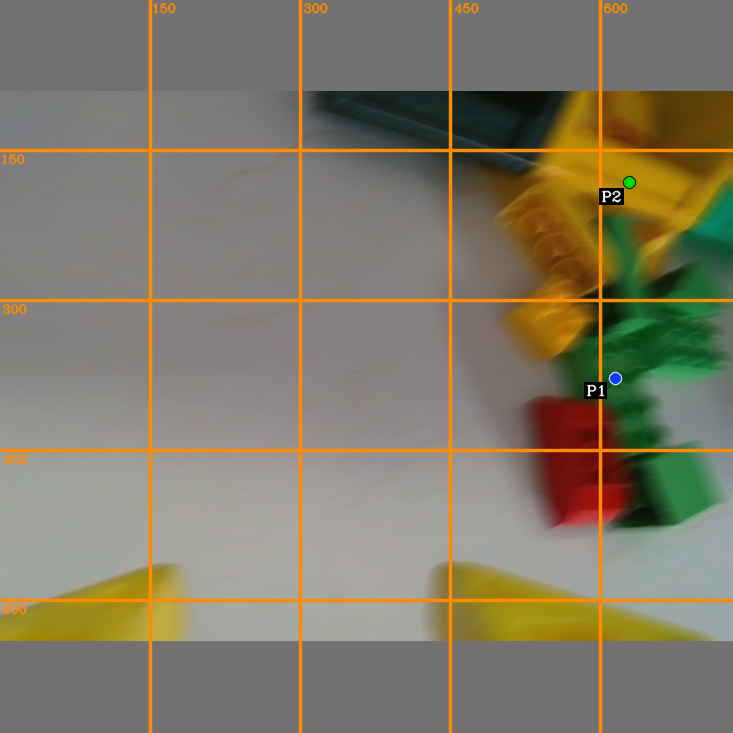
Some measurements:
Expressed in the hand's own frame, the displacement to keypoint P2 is 7.1 inches right, 1.9 inches up and 9.9 inches forward.
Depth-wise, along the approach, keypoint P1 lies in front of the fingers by 7.2 inches.
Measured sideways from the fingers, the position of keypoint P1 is 6.3 inches right.
